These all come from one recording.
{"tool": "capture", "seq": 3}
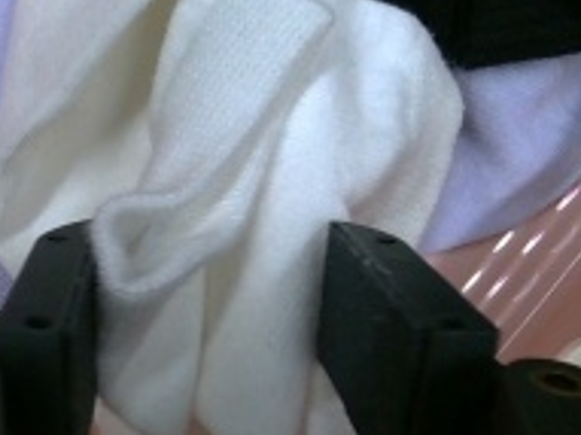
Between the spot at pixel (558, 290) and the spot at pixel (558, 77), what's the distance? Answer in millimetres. Approximately 45 mm.
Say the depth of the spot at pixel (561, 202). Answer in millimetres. Approximately 157 mm.
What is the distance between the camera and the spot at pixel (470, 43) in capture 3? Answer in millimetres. Approximately 137 mm.
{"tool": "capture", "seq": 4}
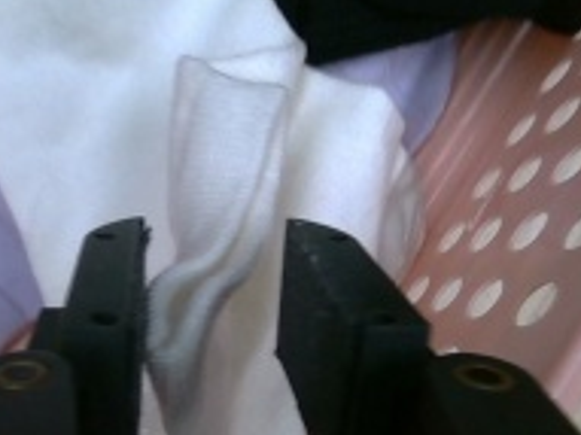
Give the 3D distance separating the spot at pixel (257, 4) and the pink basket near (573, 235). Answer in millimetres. Approximately 90 mm.
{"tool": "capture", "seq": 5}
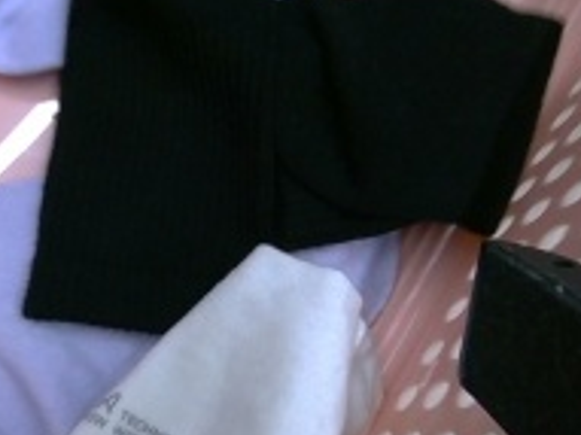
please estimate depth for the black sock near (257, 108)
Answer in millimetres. Approximately 204 mm.
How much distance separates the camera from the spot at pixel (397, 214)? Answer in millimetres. Approximately 195 mm.
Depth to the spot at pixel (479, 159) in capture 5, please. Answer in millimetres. Approximately 208 mm.
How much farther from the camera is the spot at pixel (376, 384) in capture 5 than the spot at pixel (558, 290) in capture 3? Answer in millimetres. 45 mm.
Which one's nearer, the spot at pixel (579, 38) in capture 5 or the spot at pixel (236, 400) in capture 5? The spot at pixel (236, 400) in capture 5.
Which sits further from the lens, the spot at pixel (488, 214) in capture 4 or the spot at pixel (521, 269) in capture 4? The spot at pixel (488, 214) in capture 4.
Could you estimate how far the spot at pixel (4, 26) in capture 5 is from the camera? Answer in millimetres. Approximately 202 mm.
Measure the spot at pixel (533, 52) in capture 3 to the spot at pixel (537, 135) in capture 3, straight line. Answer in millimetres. Approximately 18 mm.
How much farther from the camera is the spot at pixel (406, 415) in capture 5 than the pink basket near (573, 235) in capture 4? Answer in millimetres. 58 mm.
